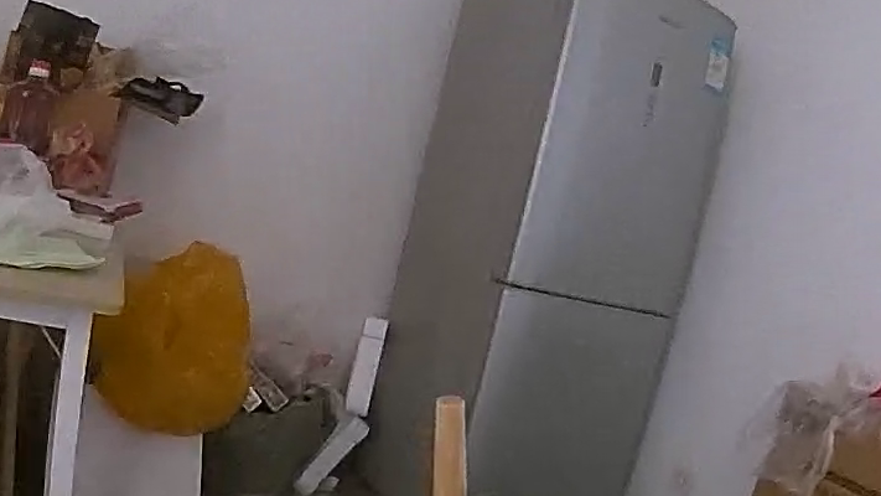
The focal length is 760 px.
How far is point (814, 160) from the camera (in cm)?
183.4
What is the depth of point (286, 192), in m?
2.120
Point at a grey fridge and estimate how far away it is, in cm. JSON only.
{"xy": [574, 141], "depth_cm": 182.7}
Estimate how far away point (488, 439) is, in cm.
193.4
